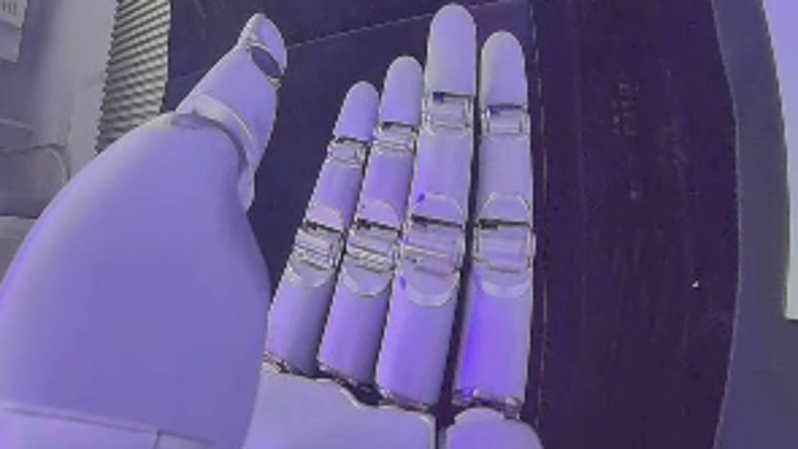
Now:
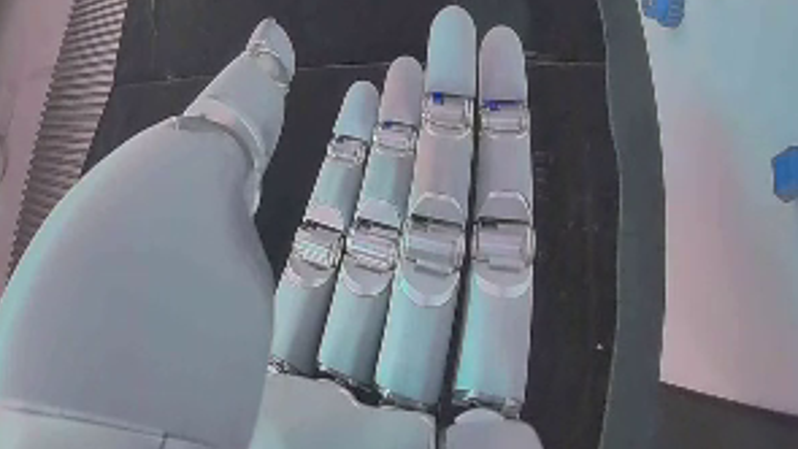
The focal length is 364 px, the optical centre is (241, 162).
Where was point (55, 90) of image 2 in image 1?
[109, 94]
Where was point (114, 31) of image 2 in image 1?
[162, 24]
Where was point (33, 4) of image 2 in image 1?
[77, 12]
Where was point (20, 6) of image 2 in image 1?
[64, 18]
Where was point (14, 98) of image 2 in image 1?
[70, 108]
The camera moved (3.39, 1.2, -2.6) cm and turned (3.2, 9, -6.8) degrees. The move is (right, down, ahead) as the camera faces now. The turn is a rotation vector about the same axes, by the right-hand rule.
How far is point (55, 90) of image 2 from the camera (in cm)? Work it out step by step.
Match in image 1: (109, 94)
Lens distortion: too large to triangulate
Estimated depth ≈ 148.0 cm
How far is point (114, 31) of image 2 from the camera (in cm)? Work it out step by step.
Match in image 1: (162, 24)
Lens distortion: too large to triangulate
Estimated depth ≈ 127.8 cm
